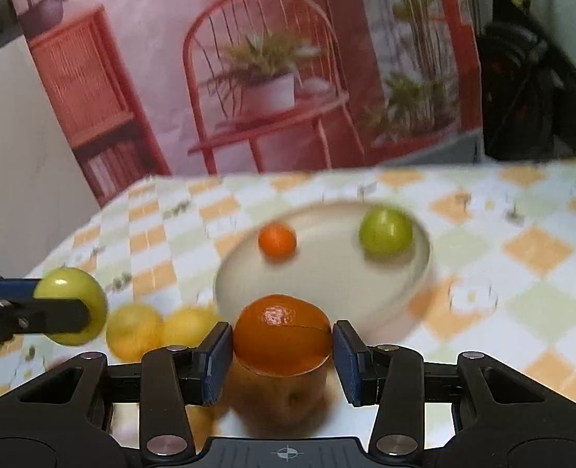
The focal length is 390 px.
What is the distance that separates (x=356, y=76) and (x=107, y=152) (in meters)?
0.70

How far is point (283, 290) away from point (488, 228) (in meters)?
0.21

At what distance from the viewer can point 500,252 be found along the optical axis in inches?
12.53

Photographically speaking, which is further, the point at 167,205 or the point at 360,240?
the point at 167,205

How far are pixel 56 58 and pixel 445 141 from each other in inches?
46.16

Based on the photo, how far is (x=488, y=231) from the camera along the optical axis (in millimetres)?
347

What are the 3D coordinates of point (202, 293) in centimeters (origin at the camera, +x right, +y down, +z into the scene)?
(-8.7, 6.0, 39.2)

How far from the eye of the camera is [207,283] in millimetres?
404

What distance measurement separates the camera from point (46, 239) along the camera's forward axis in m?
1.22

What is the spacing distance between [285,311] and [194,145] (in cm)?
90.4

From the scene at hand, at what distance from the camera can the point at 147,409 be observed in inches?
2.69

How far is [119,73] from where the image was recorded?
82.3 cm

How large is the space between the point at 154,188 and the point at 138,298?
33.8 cm

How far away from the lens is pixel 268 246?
1.271 ft

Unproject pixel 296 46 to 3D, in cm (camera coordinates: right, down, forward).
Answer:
(2.3, -48.5, 93.7)

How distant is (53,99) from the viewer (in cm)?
78.9

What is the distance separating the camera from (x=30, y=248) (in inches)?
47.69

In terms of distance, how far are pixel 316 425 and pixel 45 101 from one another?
126.7cm

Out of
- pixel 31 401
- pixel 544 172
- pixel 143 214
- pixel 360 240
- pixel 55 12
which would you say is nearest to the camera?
pixel 31 401

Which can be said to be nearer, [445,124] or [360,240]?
[360,240]

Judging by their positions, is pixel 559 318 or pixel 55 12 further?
pixel 55 12

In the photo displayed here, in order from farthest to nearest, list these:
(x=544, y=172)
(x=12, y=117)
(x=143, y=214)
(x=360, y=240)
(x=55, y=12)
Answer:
1. (x=12, y=117)
2. (x=55, y=12)
3. (x=143, y=214)
4. (x=544, y=172)
5. (x=360, y=240)

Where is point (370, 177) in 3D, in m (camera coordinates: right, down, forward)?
(0.110, -0.076, 0.512)
